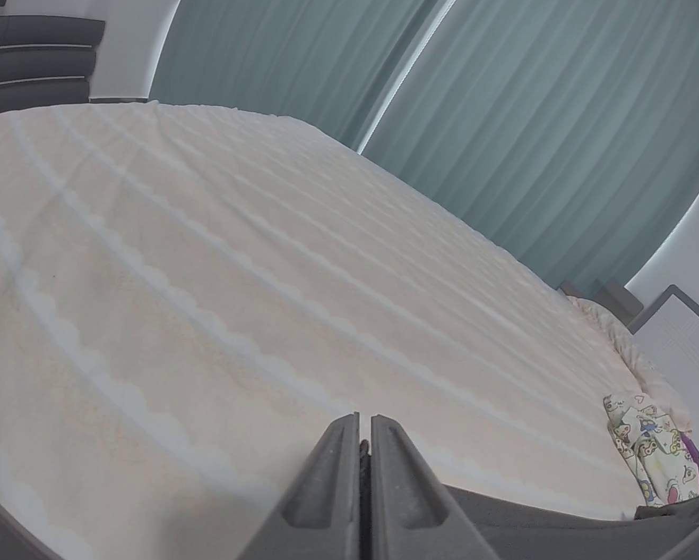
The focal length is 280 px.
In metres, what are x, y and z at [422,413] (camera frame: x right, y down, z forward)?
(0.060, 0.112, 0.213)

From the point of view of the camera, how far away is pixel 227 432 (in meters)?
0.136

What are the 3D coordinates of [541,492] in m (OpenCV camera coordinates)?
(0.183, 0.207, 0.189)

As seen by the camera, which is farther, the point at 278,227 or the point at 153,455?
the point at 278,227

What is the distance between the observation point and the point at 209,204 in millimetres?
292

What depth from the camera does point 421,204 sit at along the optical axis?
2.856 ft

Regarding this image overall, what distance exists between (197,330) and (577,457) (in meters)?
0.449

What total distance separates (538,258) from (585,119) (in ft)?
2.626

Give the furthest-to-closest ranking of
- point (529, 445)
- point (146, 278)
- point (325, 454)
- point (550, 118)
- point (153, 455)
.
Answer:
point (550, 118)
point (529, 445)
point (146, 278)
point (153, 455)
point (325, 454)

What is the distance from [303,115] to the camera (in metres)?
1.351

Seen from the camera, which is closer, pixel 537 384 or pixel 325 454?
pixel 325 454

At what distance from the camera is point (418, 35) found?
101.4 centimetres

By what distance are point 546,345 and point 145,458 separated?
0.640 m

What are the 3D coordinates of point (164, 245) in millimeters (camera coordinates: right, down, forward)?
(-161, -30, 214)

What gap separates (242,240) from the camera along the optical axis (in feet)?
0.899

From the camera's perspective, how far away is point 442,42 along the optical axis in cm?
101.0

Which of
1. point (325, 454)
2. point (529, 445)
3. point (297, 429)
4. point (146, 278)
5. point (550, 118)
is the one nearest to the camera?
point (325, 454)

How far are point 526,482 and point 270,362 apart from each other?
258mm

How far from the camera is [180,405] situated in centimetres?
13.4

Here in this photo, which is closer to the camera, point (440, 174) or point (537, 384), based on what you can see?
point (537, 384)

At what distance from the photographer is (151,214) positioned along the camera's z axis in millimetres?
231

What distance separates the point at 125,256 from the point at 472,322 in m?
0.425

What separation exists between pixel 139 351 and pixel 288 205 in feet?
0.948
